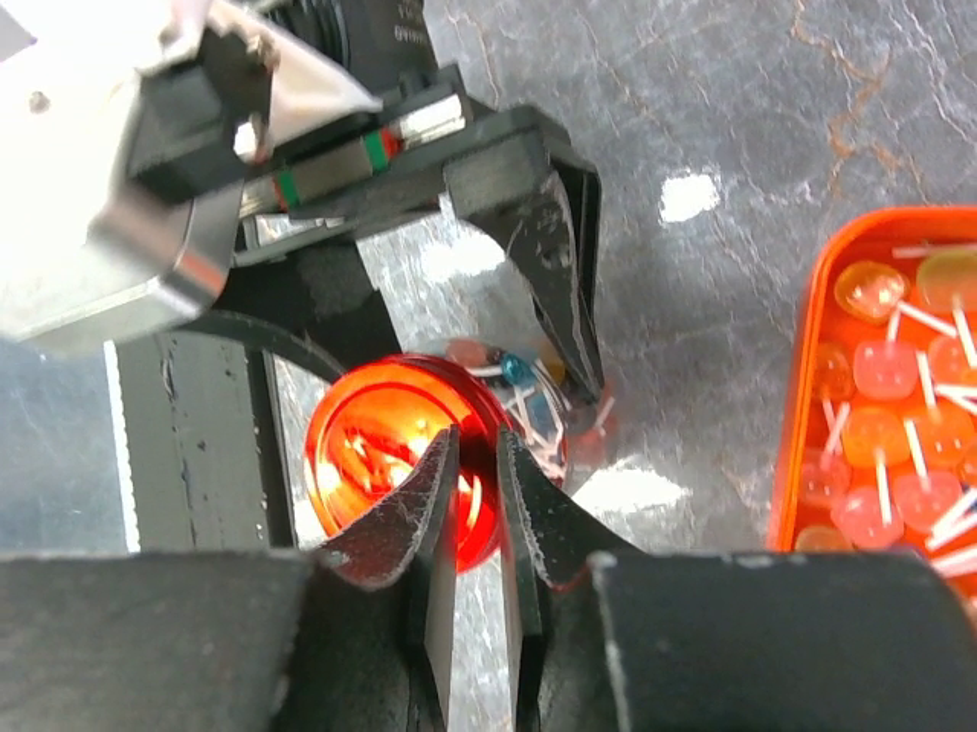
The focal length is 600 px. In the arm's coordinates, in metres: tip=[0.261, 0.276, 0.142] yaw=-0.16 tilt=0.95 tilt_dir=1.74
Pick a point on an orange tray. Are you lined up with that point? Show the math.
Orange tray: pixel (870, 237)
Going straight down, the gripper lands at: (482, 449)
Gap right in the picture ≈ 0.100 m
Gap up in the picture ≈ 0.064 m
Picture right, in the arm's axes = (cos(yaw), sin(yaw)) = (cos(-0.16), sin(-0.16)) = (0.987, -0.159)
Picture up, in the arm's axes = (-sin(yaw), cos(yaw)) = (0.159, 0.987)
Move = gap right · picture right + gap up · picture up = 0.100 · (0.987, -0.159) + 0.064 · (0.159, 0.987) = (0.109, 0.047) m
Goal = tip + move = (0.261, 0.276) + (0.109, 0.047) = (0.370, 0.323) m
Distance to move = √(0.109² + 0.047²) = 0.119 m
Lined up (within 0.02 m)? 0.119 ≥ 0.02, so no
